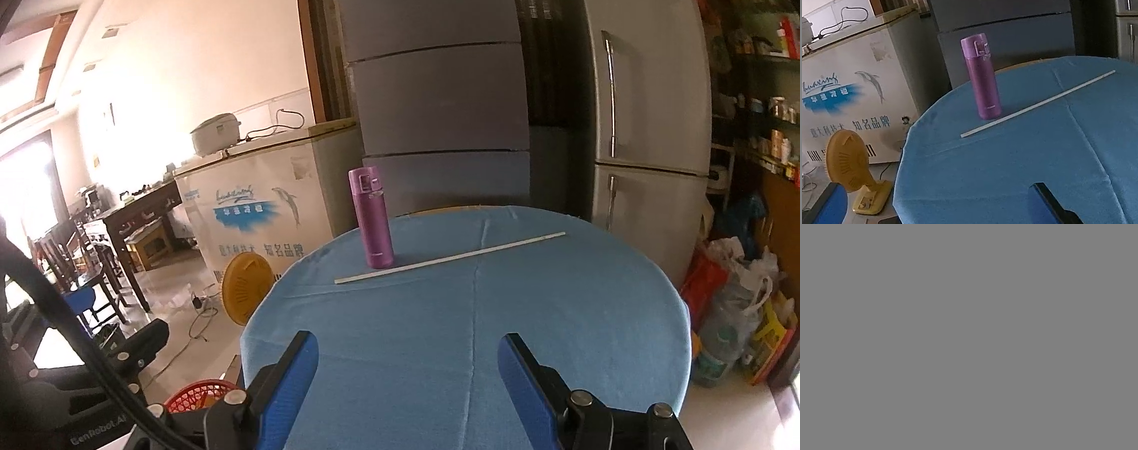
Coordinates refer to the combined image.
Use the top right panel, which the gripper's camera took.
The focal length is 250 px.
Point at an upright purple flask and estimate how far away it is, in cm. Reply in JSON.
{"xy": [981, 77], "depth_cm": 58.2}
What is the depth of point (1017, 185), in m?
0.43
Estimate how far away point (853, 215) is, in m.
1.29
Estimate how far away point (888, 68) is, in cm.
119.8
